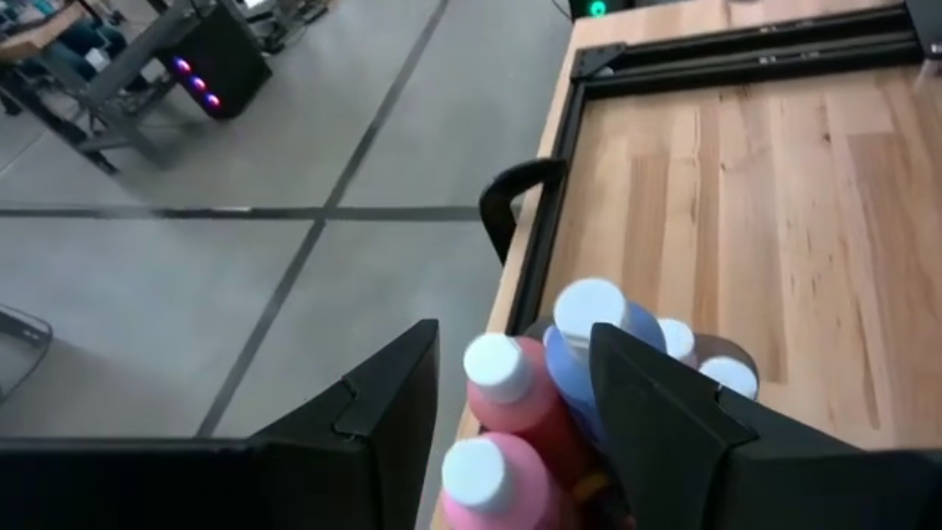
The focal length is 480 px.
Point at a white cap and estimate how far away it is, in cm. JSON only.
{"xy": [498, 370], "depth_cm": 21.3}
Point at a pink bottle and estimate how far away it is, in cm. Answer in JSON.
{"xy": [502, 493], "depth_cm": 18.5}
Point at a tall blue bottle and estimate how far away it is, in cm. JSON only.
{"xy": [590, 301], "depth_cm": 17.9}
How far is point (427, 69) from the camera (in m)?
2.493
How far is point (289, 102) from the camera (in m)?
2.810
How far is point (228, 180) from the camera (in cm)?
251.2
